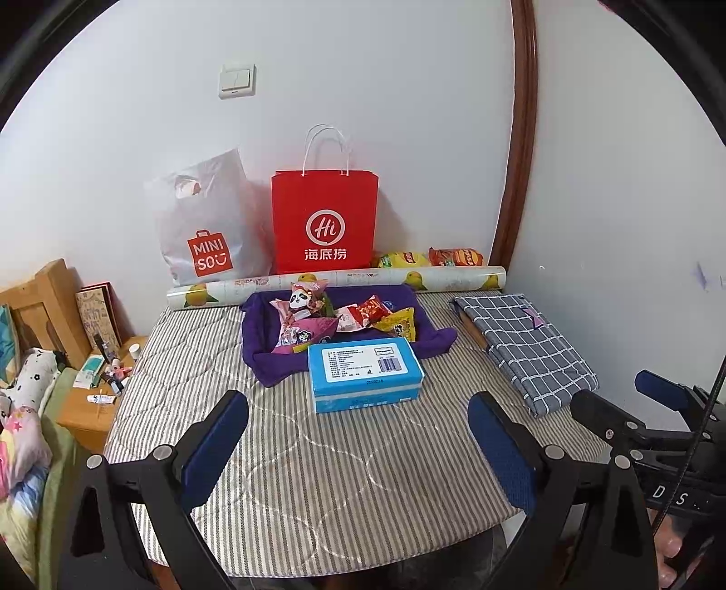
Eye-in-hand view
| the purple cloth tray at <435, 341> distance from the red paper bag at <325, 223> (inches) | 13.3 |
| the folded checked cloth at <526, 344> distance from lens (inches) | 19.7 |
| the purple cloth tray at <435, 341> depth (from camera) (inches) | 18.9 |
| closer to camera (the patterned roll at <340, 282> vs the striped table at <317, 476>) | striped table |
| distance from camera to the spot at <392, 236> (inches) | 30.2 |
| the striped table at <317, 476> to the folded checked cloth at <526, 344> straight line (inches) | 18.3 |
